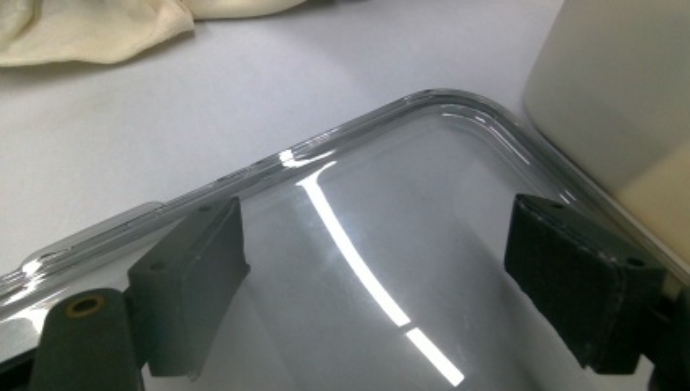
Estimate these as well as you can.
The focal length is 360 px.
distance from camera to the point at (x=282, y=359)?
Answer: Estimated at 9.4 cm.
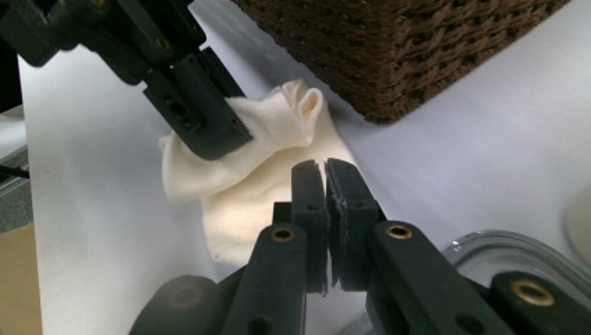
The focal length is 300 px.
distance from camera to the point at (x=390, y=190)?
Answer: Estimated at 15.3 cm.
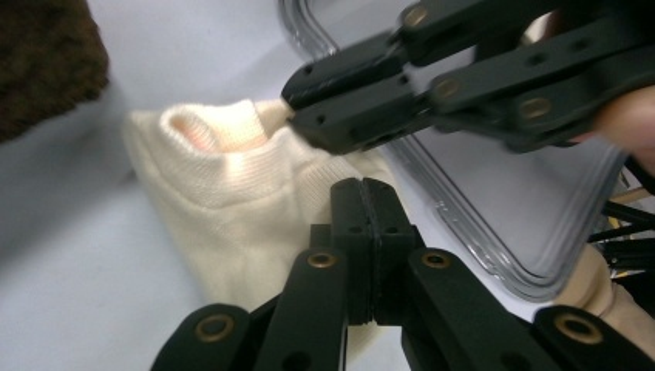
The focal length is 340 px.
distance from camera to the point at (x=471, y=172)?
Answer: Estimated at 16.3 cm.
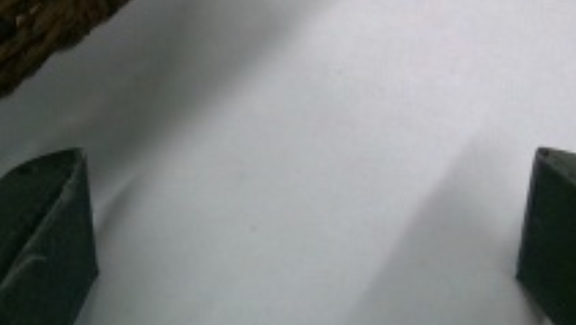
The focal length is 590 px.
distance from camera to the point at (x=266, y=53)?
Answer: Estimated at 12.4 cm.
